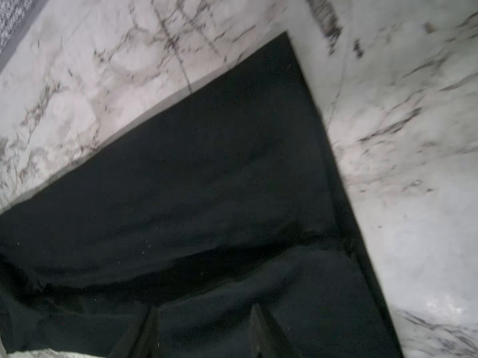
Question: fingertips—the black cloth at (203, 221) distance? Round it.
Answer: around 4 in

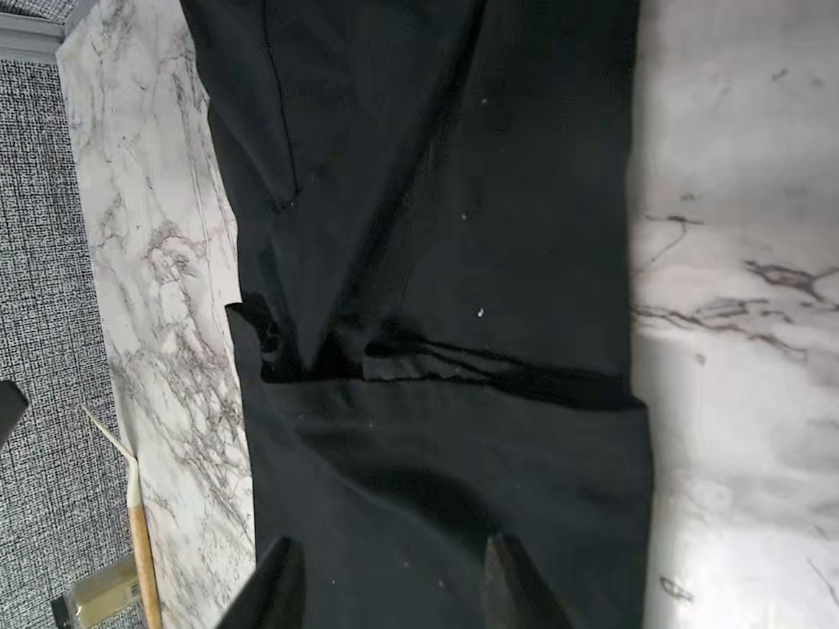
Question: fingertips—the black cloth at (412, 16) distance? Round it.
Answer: around 6 in

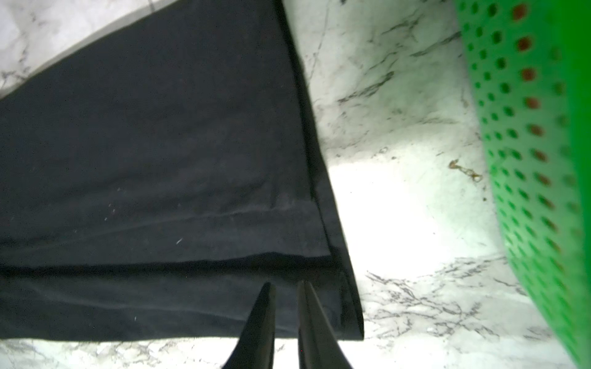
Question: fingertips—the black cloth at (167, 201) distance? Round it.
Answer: around 5 in

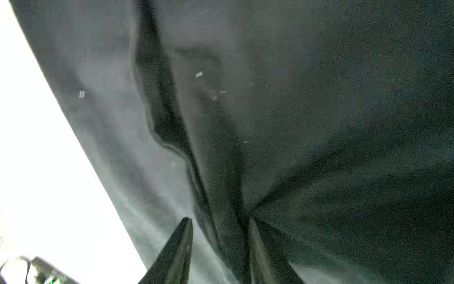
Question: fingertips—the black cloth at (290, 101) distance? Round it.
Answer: around 3 in

